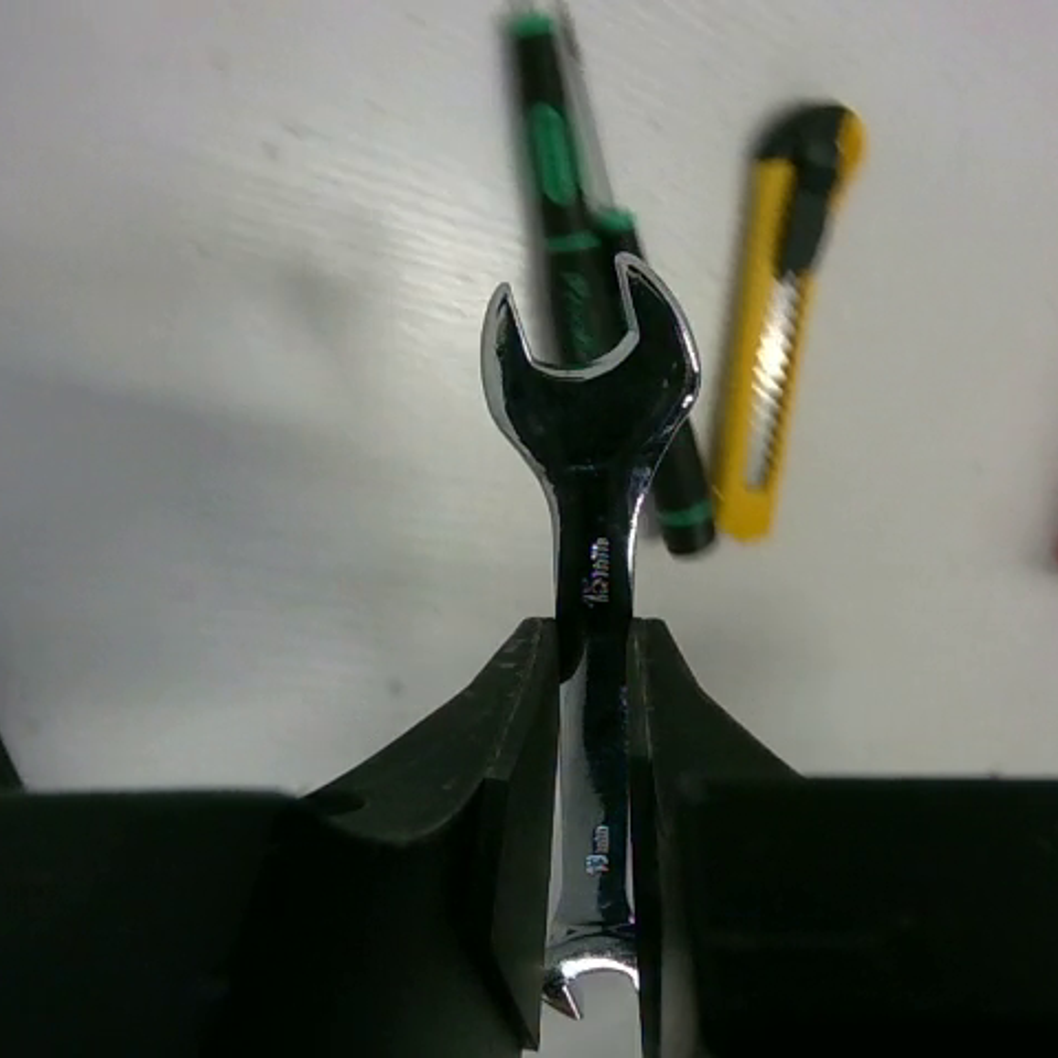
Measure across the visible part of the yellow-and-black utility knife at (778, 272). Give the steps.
Real size ~ 12.2 cm
Opposite edges: (716, 528), (819, 104)
Size in the image = sqrt((819 - 716)**2 + (528 - 104)**2) = 436 px
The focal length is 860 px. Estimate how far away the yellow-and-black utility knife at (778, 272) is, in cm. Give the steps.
Depth = focal length * real size / size in the image = 860 * 12.2 / 436 = 24.1 cm
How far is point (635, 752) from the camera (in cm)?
8.9
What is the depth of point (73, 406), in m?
0.180
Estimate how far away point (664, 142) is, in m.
0.223
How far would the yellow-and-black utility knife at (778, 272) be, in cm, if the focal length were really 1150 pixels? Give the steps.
Depth = focal length * real size / size in the image = 1150 * 12.2 / 436 = 32.2 cm
